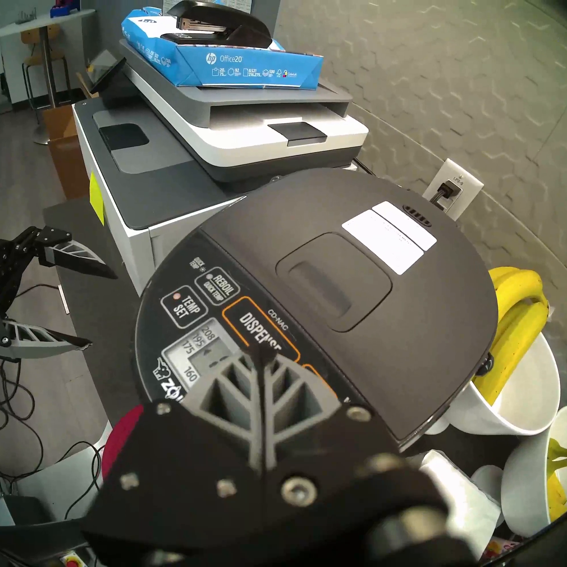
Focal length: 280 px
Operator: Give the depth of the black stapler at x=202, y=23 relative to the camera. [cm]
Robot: 31.8 centimetres or so.
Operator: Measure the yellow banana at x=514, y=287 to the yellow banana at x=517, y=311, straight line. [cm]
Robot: Best guess: 4.0 centimetres.
